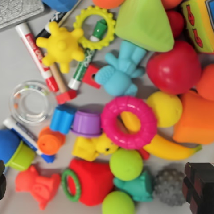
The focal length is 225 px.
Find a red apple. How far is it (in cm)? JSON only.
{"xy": [173, 67], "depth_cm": 32.6}
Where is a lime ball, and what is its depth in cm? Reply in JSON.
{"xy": [126, 164], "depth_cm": 39.8}
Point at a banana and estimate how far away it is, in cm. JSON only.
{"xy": [165, 149], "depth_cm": 41.2}
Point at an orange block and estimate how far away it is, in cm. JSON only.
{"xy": [200, 118], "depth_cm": 37.6}
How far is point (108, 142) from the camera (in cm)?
40.1
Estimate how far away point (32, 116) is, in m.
0.427
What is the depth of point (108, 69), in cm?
36.0
